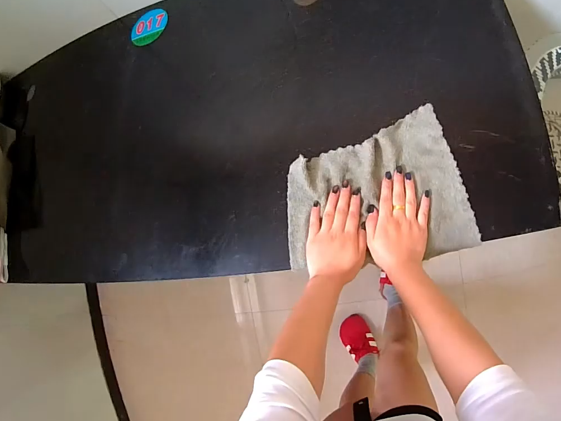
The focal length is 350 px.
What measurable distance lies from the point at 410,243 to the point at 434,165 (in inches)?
5.29

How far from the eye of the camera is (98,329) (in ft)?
4.584

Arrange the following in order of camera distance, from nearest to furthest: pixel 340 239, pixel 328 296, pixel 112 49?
pixel 328 296, pixel 340 239, pixel 112 49

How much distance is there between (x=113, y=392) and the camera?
4.506ft

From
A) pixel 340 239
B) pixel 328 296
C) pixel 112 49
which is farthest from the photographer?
pixel 112 49

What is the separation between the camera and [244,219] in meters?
0.558

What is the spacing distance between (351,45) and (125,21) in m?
0.538

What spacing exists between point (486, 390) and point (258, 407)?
0.689ft

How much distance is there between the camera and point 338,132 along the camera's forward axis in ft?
1.748

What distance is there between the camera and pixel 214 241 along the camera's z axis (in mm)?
571

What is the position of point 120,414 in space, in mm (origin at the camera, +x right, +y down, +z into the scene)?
(-849, 982, 1358)

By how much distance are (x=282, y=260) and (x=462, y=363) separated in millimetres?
313

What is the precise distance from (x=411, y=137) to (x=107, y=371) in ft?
5.418

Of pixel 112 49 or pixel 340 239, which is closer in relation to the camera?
pixel 340 239

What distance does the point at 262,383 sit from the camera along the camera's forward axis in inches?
11.93

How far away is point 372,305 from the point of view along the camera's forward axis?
127.6cm

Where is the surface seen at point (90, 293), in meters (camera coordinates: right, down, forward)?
(-0.899, 0.374, 1.389)

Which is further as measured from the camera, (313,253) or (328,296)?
(313,253)

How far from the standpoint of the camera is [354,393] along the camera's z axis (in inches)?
33.86

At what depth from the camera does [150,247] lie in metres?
0.612

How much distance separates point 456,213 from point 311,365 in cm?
32.0

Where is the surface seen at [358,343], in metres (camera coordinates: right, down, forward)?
(0.260, 0.475, 1.140)
